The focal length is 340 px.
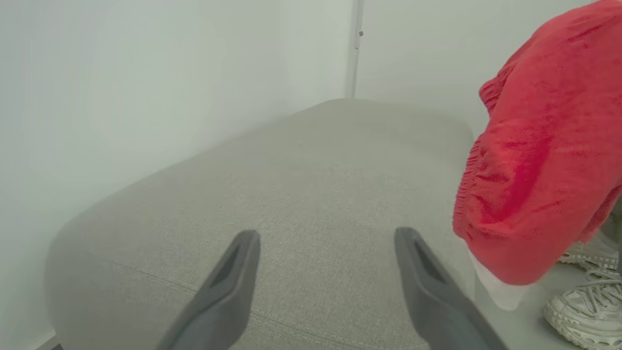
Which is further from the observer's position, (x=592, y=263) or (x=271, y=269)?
(x=592, y=263)

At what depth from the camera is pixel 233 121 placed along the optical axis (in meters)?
1.001

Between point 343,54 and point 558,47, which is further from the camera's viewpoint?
point 343,54

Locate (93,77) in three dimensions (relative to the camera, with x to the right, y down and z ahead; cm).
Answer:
(-37.0, -16.6, 61.2)

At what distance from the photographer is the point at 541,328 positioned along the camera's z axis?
2.280 ft

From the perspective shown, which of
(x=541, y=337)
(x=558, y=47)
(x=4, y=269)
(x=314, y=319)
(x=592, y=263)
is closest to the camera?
(x=558, y=47)

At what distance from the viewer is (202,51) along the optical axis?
827 millimetres

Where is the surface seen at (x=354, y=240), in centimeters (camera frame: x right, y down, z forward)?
(5.2, 7.7, 39.4)

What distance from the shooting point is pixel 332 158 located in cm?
61.3

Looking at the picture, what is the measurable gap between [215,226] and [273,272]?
0.113 m

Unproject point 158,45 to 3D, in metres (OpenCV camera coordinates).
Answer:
(-0.301, -0.256, 0.715)

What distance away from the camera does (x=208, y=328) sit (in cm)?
7.1

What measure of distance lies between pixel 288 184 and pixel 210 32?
510mm

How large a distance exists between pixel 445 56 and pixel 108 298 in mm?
1525

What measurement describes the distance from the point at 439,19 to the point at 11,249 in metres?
1.579

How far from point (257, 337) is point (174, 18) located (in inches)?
26.47

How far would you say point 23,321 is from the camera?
565mm

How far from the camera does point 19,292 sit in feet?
1.821

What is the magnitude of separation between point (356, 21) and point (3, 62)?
142.1 cm

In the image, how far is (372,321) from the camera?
0.304 metres

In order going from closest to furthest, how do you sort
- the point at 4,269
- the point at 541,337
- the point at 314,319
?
the point at 314,319 → the point at 4,269 → the point at 541,337

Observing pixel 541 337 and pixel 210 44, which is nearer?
pixel 541 337

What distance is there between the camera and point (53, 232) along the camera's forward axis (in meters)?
0.594
